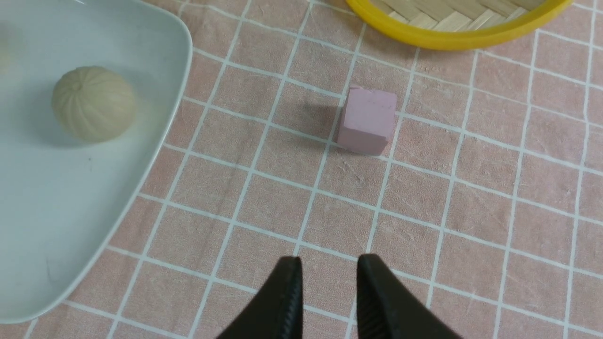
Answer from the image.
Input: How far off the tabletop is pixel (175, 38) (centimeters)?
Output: 2.0 cm.
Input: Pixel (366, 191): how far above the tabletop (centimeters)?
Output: 0.0 cm.
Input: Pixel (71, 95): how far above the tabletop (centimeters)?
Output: 4.1 cm.
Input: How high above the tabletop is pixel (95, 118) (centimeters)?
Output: 3.4 cm.
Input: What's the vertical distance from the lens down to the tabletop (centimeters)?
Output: 29.4 cm.
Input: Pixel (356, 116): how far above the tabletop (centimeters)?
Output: 3.4 cm.
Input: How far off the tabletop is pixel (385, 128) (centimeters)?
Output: 3.4 cm.
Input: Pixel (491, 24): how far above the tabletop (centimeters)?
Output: 3.1 cm.
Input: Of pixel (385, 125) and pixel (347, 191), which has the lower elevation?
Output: Pixel (347, 191).
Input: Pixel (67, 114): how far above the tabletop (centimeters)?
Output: 3.5 cm.
